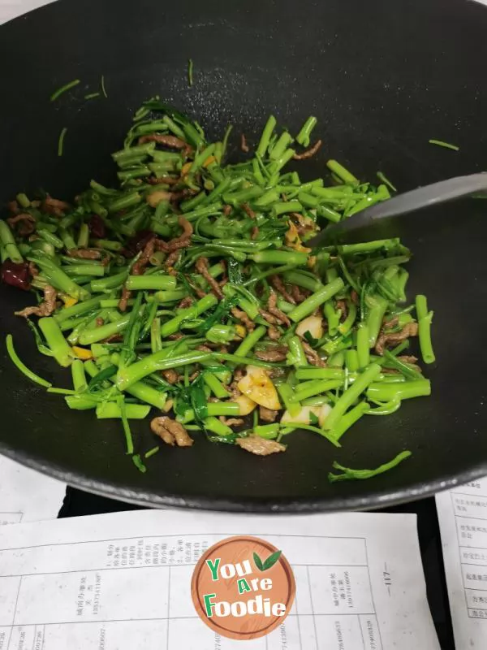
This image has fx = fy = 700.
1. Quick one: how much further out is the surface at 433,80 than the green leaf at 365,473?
125 mm
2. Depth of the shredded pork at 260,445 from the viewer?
431 mm
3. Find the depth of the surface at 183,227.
512 mm
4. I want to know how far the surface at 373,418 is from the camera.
453 mm
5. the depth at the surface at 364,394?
460 mm
